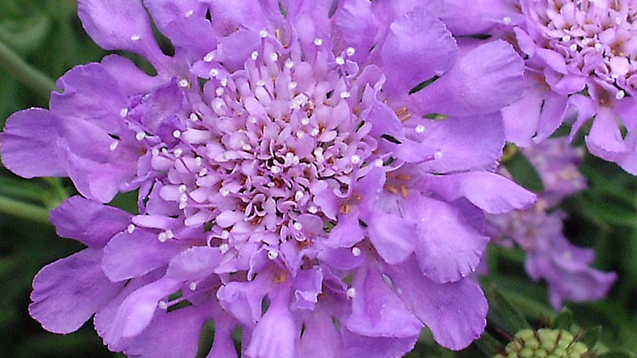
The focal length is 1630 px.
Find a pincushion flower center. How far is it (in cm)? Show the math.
Position in the image: (272, 150)
Endpoints: (208, 242), (349, 49)
Size in the image = √((349 - 208)² + (242 - 49)²) = 239 px
True size ≈ 2.8 cm
Depth = focal length × true size / size in the image = 1630 × 2.8 / 239 = 19.1 cm
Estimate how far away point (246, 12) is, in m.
0.187
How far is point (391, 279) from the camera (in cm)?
18.5
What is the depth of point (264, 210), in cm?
18.8
